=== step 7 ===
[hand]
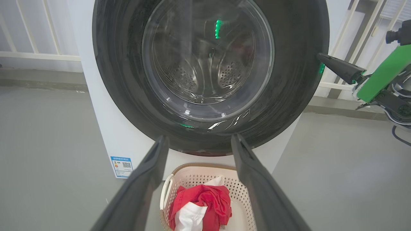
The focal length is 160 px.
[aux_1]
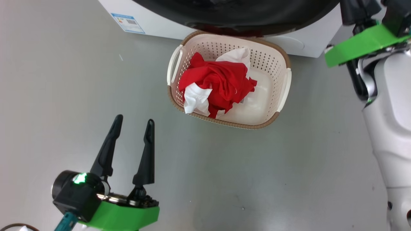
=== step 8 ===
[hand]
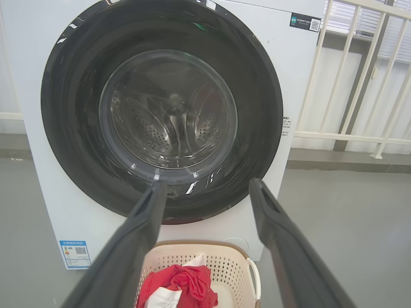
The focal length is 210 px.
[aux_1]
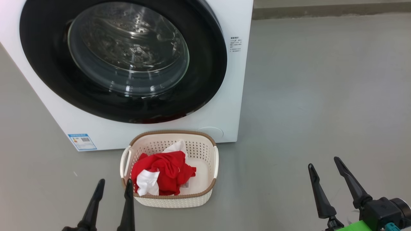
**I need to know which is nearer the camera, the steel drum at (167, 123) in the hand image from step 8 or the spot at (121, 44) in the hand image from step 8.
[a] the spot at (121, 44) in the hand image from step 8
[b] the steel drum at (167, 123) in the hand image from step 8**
[a] the spot at (121, 44) in the hand image from step 8

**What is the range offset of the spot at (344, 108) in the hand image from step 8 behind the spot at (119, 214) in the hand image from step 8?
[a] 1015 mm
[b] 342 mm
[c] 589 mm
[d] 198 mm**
[a] 1015 mm

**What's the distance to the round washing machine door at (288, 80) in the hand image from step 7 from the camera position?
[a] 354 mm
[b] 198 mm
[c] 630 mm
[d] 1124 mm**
[a] 354 mm

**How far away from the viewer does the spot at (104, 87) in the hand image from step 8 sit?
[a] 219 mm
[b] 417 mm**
[b] 417 mm

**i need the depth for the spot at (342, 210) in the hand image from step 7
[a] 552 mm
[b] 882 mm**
[a] 552 mm

